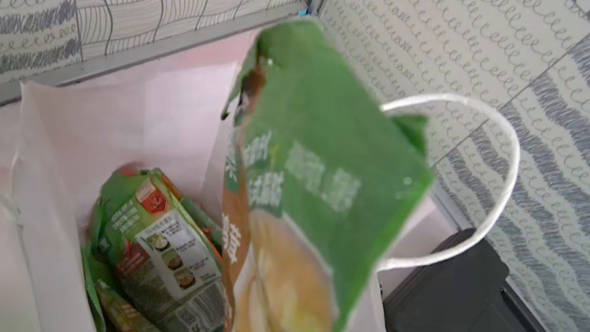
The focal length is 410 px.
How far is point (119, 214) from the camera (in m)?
0.322
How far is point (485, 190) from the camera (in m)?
0.617
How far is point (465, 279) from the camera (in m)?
0.477
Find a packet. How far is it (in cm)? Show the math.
Position in the image: (145, 233)
Edge pixels: (131, 301), (211, 233)
Size in pixels = sqrt((211 - 131)^2 + (301 - 233)^2) = 105 px
True size ≈ 8.9 cm
Depth = focal length * true size / size in pixels = 410 * 8.9 / 105 = 34.8 cm
